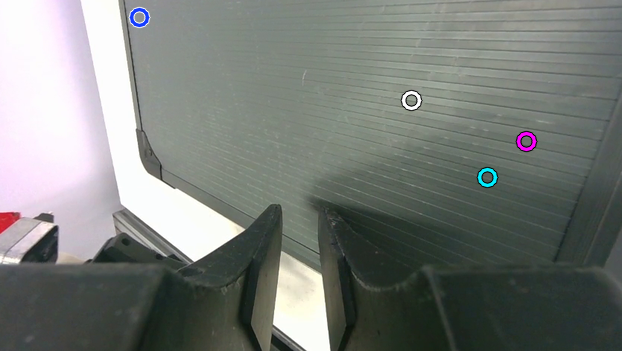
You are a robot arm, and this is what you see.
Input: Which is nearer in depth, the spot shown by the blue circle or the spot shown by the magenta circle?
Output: The spot shown by the magenta circle is in front.
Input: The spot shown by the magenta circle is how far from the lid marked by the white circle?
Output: Estimated: 1.4 inches.
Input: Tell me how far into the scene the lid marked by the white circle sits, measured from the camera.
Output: About 4.2 inches.
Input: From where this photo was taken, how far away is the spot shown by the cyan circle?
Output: 3.8 inches or so.
